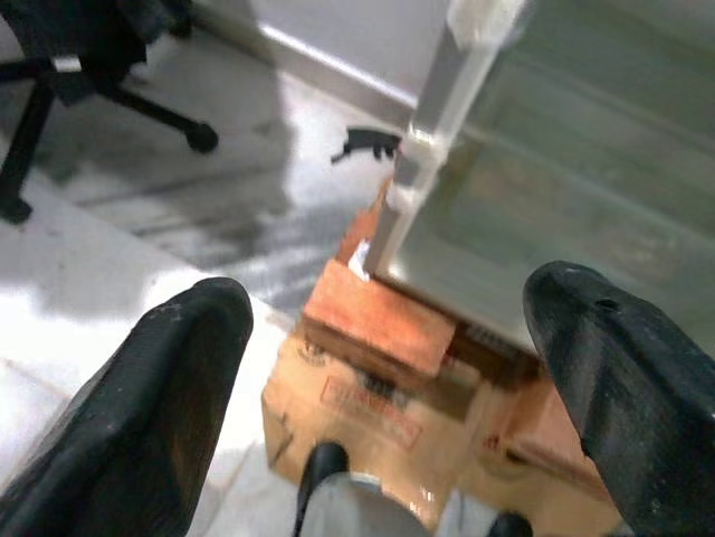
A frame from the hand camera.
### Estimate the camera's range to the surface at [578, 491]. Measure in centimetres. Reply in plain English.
I'd say 73.3 centimetres.

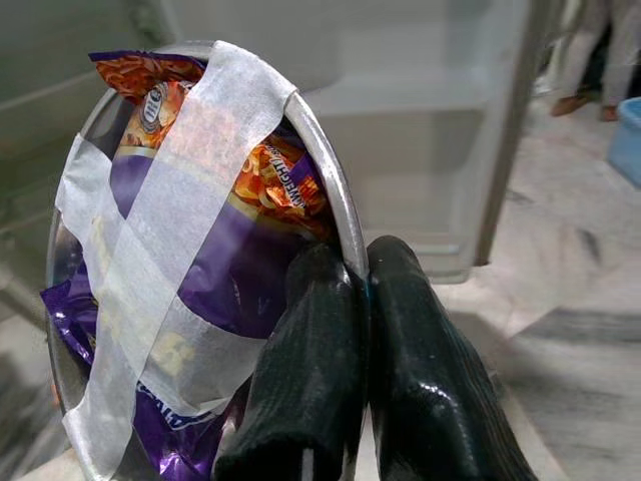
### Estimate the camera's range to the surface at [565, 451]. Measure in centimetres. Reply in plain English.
I'd say 76.7 centimetres.

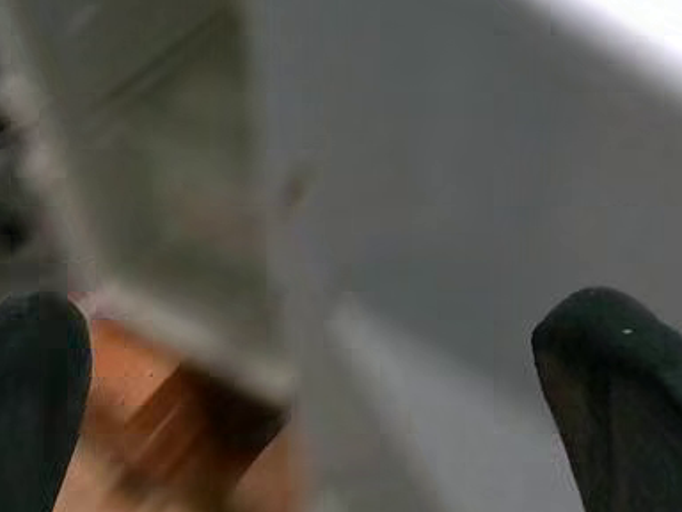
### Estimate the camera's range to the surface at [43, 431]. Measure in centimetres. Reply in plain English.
I'd say 8.0 centimetres.

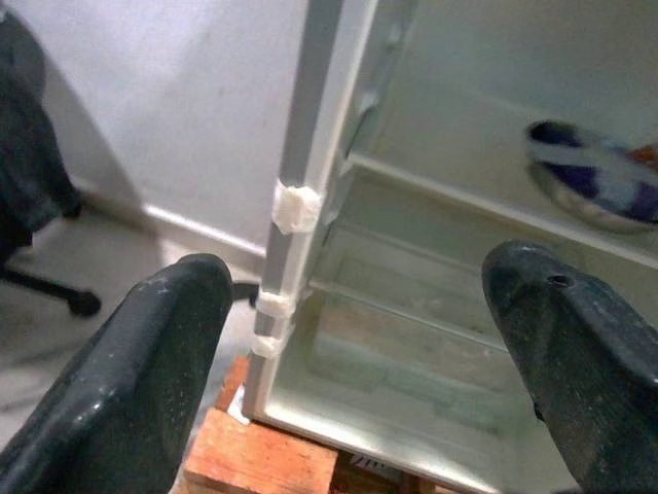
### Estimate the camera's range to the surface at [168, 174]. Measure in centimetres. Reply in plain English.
I'd say 89.7 centimetres.

